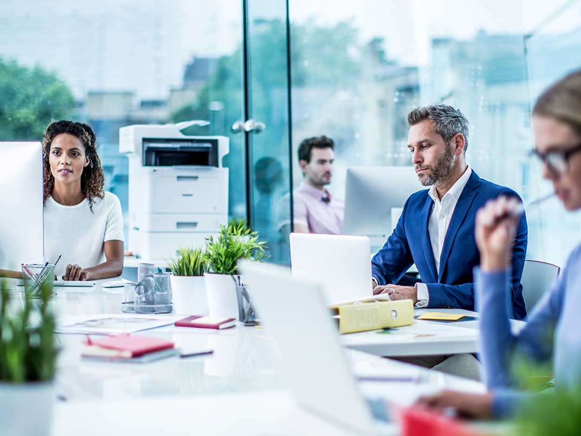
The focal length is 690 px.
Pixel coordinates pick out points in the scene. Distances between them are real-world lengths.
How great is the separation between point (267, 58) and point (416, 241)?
3291mm

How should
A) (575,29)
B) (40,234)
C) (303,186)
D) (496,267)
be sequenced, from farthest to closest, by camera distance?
(303,186), (575,29), (40,234), (496,267)

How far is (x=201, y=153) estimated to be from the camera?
4.61m

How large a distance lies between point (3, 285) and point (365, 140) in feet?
16.3

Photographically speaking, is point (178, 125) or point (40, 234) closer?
point (40, 234)

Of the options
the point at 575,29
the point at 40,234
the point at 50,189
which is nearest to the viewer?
the point at 40,234

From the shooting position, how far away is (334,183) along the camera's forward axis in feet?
19.0

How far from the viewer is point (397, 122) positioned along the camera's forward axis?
571cm

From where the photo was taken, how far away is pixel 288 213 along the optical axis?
5246mm

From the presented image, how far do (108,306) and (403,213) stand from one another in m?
1.25

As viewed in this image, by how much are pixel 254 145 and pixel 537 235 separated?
2359mm

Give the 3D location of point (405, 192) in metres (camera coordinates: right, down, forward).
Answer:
(0.50, -0.11, 2.98)

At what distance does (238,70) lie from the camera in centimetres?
605

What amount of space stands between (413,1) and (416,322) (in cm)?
414

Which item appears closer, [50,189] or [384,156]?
[50,189]

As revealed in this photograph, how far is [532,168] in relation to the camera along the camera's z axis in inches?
177

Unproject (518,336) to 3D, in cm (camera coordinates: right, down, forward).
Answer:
(43, 23, 131)

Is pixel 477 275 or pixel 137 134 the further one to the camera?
pixel 137 134

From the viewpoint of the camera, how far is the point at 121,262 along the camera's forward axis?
11.0 ft

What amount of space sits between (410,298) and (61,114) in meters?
4.35

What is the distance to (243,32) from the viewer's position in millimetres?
5792

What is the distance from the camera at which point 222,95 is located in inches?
241

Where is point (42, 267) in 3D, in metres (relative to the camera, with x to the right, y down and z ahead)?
(-0.88, 0.17, 2.45)
